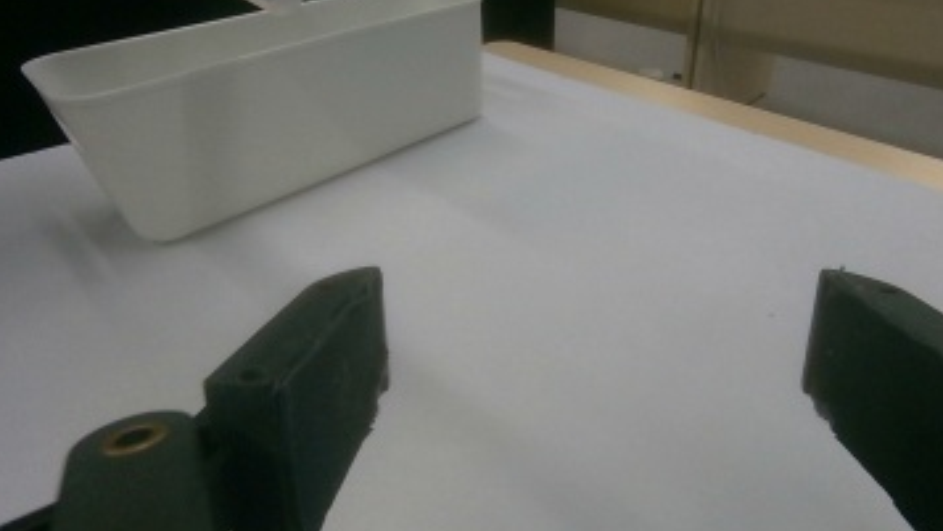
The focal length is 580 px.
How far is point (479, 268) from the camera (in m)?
0.315
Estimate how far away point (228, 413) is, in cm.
6.1
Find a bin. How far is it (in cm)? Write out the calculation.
Pixel: (273, 104)
Edge pixels: (79, 153), (480, 70)
Size in the image = √((480 - 79)² + (153 - 70)²) = 409 px
Actual size ≈ 25.6 cm
Depth = focal length · actual size / size in the image = 580 · 25.6 / 409 = 36.3 cm
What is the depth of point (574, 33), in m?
1.904
